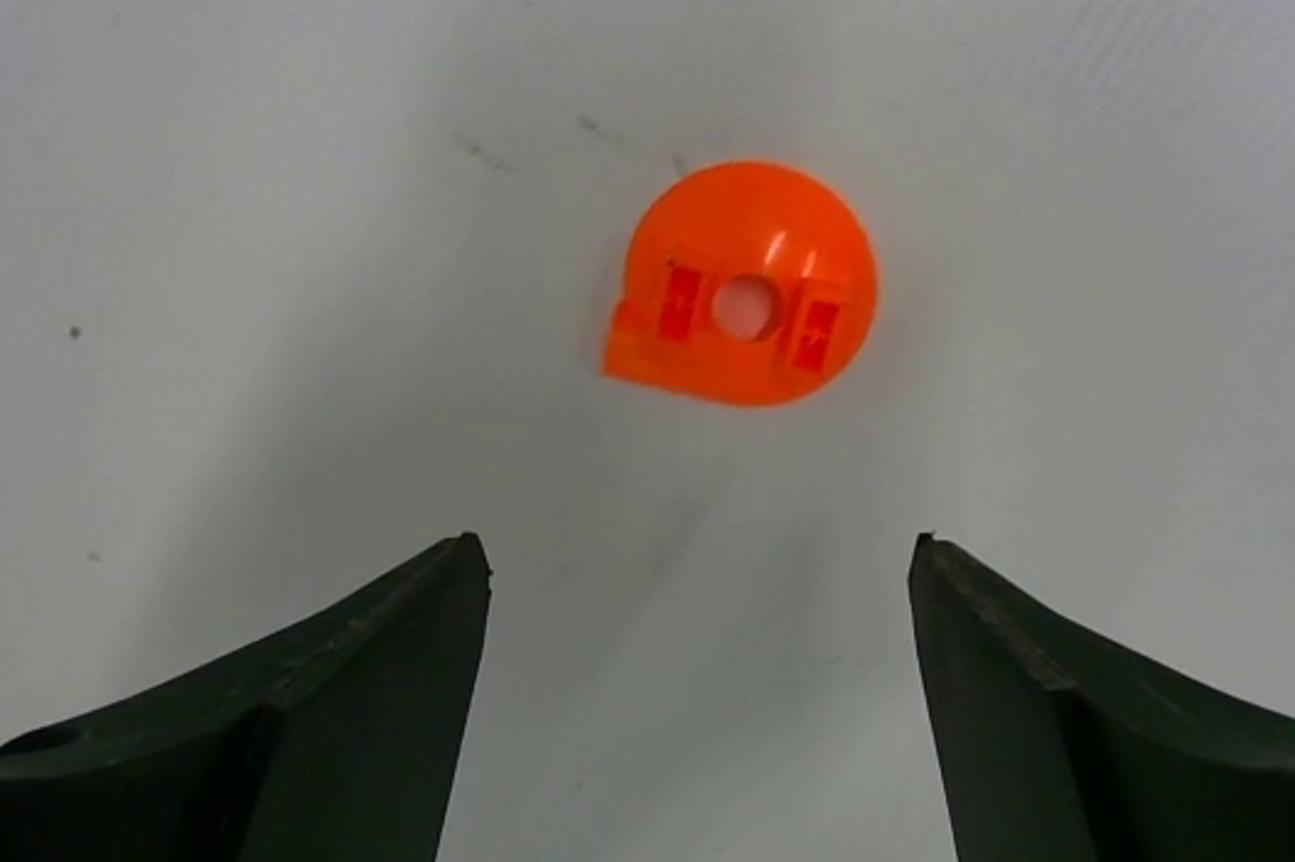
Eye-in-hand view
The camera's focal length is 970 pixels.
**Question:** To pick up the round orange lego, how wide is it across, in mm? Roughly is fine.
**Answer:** 46

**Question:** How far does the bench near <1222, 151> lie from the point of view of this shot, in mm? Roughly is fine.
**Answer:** 166

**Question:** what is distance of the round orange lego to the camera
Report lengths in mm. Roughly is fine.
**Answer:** 178

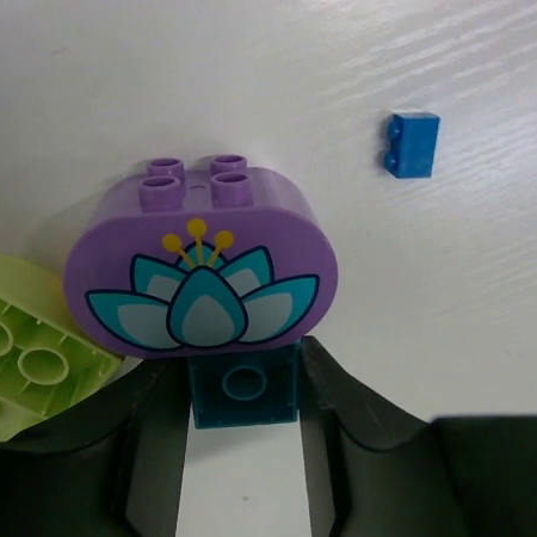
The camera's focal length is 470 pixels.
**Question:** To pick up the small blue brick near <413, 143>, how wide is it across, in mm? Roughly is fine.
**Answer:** 13

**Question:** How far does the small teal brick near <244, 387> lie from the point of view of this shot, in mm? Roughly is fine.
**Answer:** 129

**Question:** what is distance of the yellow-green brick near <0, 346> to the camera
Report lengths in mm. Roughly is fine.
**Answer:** 121

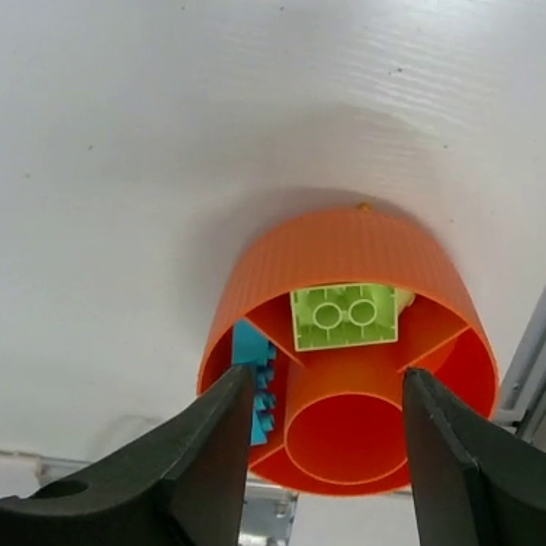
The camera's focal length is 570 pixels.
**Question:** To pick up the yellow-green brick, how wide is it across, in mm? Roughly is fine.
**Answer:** 29

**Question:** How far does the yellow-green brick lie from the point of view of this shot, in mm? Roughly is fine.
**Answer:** 259

